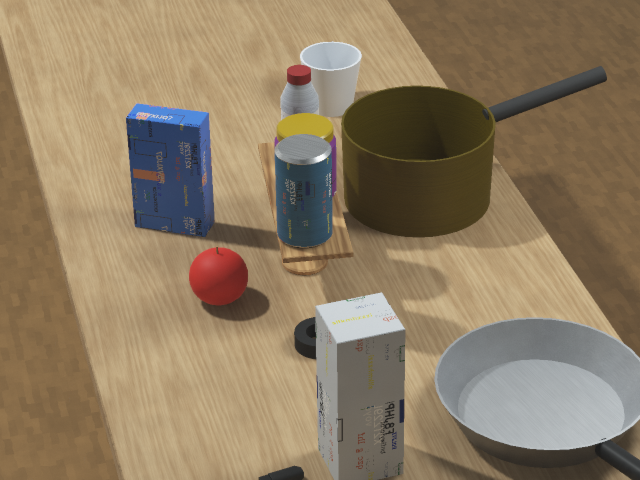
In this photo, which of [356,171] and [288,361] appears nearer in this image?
[288,361]

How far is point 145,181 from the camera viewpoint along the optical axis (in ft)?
7.727

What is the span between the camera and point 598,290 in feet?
12.470

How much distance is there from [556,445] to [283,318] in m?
0.392

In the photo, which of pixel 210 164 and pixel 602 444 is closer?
pixel 602 444

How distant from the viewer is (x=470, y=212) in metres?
2.379

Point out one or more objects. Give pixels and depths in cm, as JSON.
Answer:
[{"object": "cup", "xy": [333, 75], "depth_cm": 258.7}, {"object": "box", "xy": [171, 169], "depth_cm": 233.4}]

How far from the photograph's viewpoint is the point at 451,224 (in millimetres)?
2369

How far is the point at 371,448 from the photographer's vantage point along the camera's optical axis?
6.389 feet

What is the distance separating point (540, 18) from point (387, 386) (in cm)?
307.3

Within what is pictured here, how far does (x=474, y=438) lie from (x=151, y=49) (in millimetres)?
1058

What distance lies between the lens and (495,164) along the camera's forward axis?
2.520 metres

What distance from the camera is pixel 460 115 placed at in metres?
2.468

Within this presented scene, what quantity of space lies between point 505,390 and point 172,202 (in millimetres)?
529

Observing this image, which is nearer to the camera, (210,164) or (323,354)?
(323,354)

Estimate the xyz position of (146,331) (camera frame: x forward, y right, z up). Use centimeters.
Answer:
(220.7, -20.8, -11.0)

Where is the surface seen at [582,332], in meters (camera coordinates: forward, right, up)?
(2.127, 0.303, -0.107)

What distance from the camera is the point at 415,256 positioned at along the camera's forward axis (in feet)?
7.656
